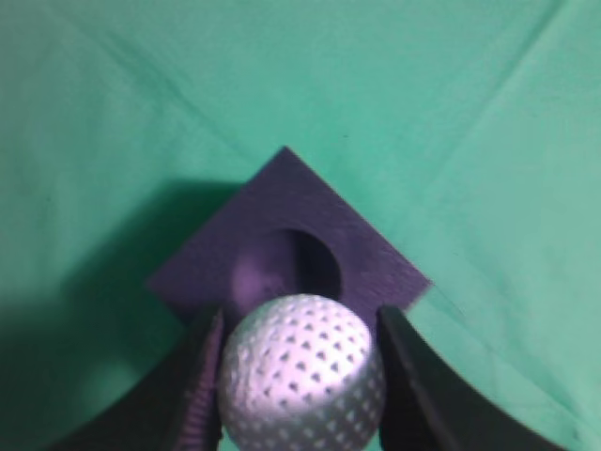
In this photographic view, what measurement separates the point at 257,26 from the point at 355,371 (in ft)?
0.838

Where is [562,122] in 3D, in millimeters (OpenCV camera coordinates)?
(153, -51, 275)

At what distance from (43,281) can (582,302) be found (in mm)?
305

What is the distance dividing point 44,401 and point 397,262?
214 millimetres

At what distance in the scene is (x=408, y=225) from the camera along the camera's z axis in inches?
10.53

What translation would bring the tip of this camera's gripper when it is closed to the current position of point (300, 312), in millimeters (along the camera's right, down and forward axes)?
(1, -2, -17)

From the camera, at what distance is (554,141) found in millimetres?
273

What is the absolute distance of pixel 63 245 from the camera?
0.275 m

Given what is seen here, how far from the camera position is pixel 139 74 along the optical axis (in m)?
0.295

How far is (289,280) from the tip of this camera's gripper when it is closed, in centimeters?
7.3

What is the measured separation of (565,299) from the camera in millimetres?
255

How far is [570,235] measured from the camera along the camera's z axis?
262mm

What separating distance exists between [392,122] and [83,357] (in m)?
0.225

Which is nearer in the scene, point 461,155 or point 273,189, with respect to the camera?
point 273,189

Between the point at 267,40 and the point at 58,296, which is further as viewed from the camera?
the point at 267,40

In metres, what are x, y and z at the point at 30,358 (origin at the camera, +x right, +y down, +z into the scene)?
(-0.154, 0.085, 0.263)

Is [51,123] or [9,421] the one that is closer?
[9,421]

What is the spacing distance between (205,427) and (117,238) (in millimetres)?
211

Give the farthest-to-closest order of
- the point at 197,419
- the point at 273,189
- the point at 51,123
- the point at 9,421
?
the point at 51,123
the point at 9,421
the point at 273,189
the point at 197,419

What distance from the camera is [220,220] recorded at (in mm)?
189

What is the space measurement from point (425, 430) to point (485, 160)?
0.750ft

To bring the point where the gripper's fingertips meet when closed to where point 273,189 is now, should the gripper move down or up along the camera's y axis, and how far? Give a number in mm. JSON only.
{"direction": "up", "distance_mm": 33}

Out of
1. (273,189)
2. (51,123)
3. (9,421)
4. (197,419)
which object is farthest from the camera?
(51,123)

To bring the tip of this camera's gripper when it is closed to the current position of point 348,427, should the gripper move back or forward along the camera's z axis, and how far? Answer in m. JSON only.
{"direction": "back", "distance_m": 0.028}

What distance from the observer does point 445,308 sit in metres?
0.257

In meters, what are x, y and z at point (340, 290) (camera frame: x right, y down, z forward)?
(0.015, 0.032, 0.181)

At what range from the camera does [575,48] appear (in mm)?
284
